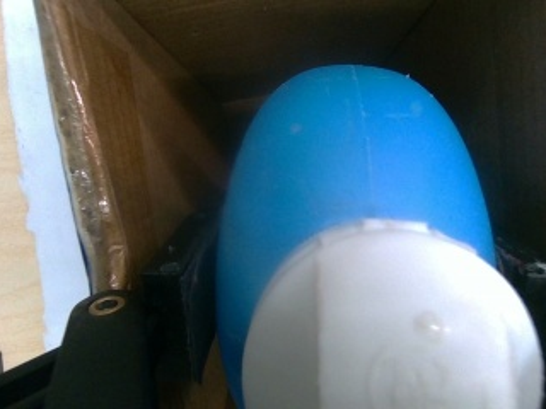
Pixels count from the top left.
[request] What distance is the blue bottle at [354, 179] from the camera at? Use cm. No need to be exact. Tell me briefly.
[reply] Around 7 centimetres.
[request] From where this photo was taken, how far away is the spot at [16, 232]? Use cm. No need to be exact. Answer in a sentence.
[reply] The spot at [16, 232] sits about 25 centimetres away.
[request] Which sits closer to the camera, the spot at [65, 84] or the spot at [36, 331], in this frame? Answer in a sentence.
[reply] It looks like the spot at [65, 84] is nearer.
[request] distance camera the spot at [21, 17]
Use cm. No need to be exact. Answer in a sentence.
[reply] I'd say 24 centimetres.
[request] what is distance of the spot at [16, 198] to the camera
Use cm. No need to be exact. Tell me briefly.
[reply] 25 centimetres or so.
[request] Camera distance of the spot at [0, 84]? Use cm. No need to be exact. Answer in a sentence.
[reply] That's 25 centimetres.
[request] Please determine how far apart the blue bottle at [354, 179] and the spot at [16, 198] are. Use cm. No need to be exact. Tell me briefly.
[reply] Estimated: 26 centimetres.
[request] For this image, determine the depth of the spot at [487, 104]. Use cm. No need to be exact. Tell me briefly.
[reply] Roughly 9 centimetres.
